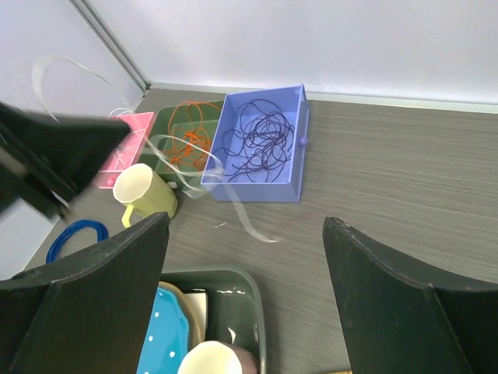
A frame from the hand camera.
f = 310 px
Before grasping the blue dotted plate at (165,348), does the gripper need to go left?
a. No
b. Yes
b.
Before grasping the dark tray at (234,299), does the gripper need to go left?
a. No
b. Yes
b.
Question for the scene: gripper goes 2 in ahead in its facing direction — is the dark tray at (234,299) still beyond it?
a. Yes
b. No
a.
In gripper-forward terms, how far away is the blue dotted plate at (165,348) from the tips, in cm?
1.6 cm
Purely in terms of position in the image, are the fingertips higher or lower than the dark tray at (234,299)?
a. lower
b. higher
b.
